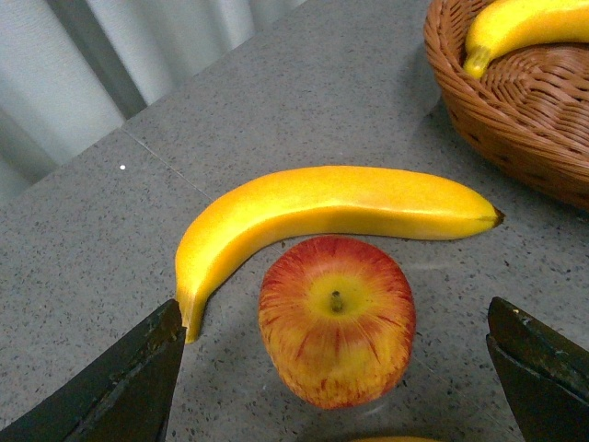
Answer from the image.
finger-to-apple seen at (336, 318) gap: 4.1 centimetres.
